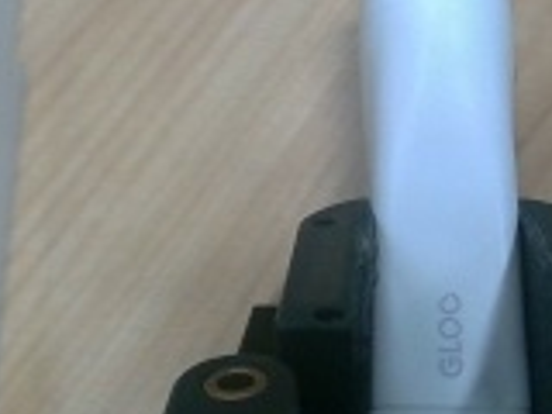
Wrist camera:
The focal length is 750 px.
1. How far away from the viewer does pixel <460, 101> sit, in centimeters? No need to be exact. Number only.
9
2. How far away from the viewer does pixel <422, 305> sit, in centimeters? No need to be exact. Number only.
9
3. How far away from the viewer does pixel <108, 246> sit, in centimeters? No need to be exact. Number only.
13
4. How far away from the viewer does pixel <263, 208> sit, in centimeters? No need to be exact. Number only.
13
5. How far away from the viewer does pixel <25, 236> sit, in centimeters? No need to be exact. Number only.
13
6. How far away from the viewer does pixel <77, 243> sit, in centimeters? No need to be exact. Number only.
13
